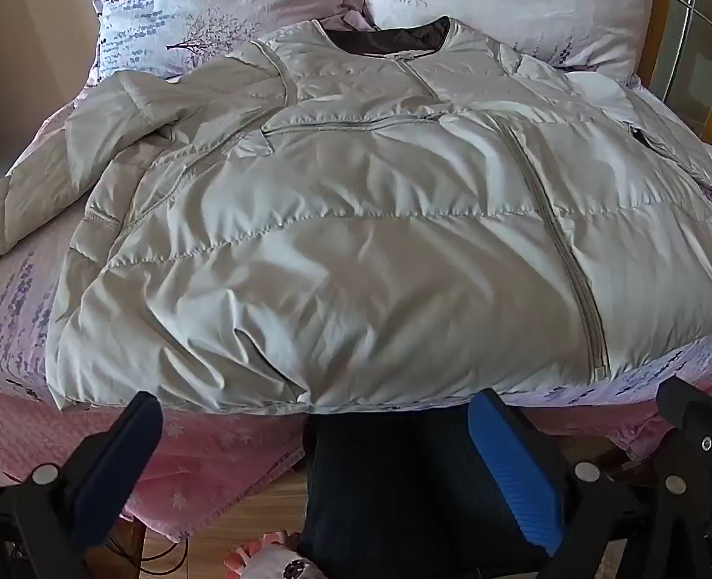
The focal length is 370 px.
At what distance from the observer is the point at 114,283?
162 mm

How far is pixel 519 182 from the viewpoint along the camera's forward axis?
197 mm

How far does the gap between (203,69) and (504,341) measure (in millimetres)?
475

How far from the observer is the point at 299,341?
0.123 metres

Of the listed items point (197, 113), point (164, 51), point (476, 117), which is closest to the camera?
point (476, 117)

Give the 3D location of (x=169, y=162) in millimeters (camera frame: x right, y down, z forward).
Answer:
(-135, -95, 237)

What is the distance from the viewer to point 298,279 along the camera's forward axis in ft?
0.455

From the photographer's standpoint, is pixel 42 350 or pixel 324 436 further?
pixel 324 436

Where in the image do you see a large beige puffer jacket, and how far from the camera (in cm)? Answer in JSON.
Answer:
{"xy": [378, 224], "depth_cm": 17.7}

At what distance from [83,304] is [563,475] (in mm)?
204

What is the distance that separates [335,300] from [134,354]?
0.276ft

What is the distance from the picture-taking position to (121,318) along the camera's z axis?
14.0 cm

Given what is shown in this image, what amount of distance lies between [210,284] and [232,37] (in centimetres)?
46.8

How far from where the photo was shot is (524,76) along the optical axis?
0.409 metres

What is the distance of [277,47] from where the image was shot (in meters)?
0.412

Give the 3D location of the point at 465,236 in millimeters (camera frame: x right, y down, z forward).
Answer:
(55, -26, 178)

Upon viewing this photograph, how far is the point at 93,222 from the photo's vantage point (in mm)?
203

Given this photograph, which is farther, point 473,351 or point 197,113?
point 197,113
